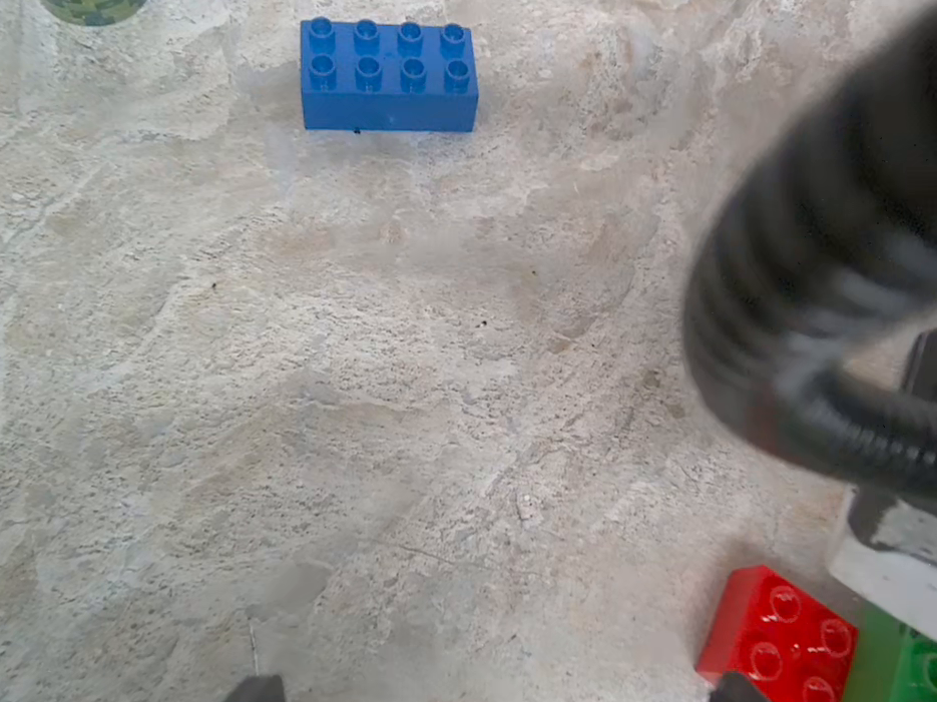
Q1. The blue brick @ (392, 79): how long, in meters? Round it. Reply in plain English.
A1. The estimate for the length of the blue brick @ (392, 79) is 0.06 m.

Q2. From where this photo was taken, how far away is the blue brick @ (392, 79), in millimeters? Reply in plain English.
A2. In this image, the depth of the blue brick @ (392, 79) is roughly 237 mm.

